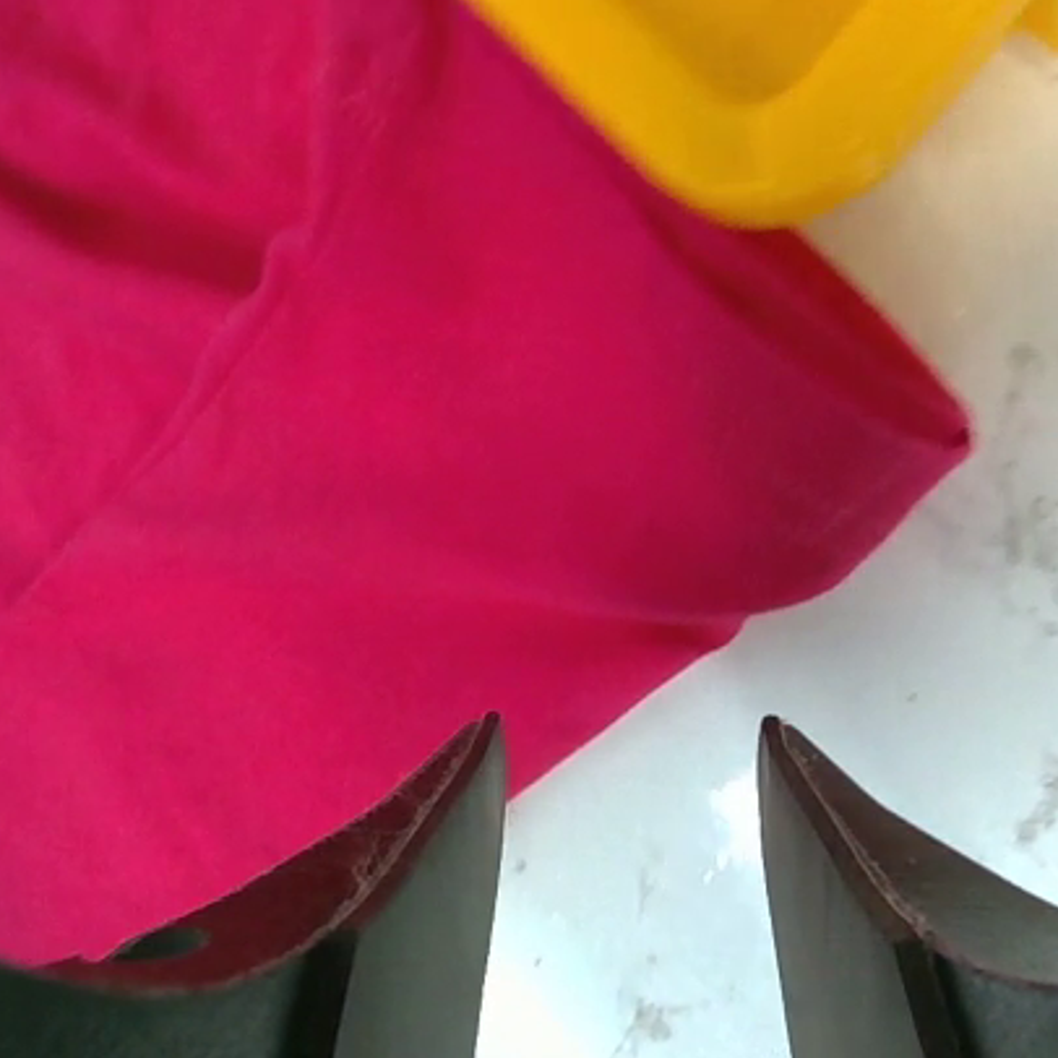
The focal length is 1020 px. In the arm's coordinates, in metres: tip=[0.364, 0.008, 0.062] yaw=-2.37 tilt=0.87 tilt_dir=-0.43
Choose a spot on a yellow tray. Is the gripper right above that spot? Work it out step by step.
Yellow tray: pixel (764, 97)
Spot straight below the gripper: (733, 698)
Offset right in the picture ≈ 0.024 m
Offset up in the picture ≈ 0.084 m
Picture right, in the arm's axes = (cos(yaw), sin(yaw)) = (cos(-2.37), sin(-2.37)) = (-0.717, -0.697)
Picture up, in the arm's axes = (-sin(yaw), cos(yaw)) = (0.697, -0.717)
Move = offset right × picture right + offset up × picture up = 0.024 × (-0.717, -0.697) + 0.084 × (0.697, -0.717) = (0.041, -0.077) m
Goal = tip + move = (0.364, 0.008) + (0.041, -0.077) = (0.405, -0.069) m
Distance to move = √(0.041² + (-0.077)²) = 0.087 m
Lined up (within 0.02 m)? 0.087 ≥ 0.02, so no
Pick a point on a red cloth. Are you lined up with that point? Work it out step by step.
Red cloth: pixel (290, 415)
Spot straight below the gripper: (733, 698)
Offset right in the picture ≈ -0.094 m
Offset up in the picture ≈ 0.057 m
Picture right, in the arm's axes = (cos(yaw), sin(yaw)) = (cos(-2.37), sin(-2.37)) = (-0.717, -0.697)
Picture up, in the arm's axes = (-sin(yaw), cos(yaw)) = (0.697, -0.717)
Move = offset right × picture right + offset up × picture up = -0.094 × (-0.717, -0.697) + 0.057 × (0.697, -0.717) = (0.107, 0.025) m
Goal = tip + move = (0.364, 0.008) + (0.107, 0.025) = (0.471, 0.033) m
Distance to move = √(0.107² + 0.025²) = 0.110 m
Lined up (within 0.02 m)? 0.110 ≥ 0.02, so no
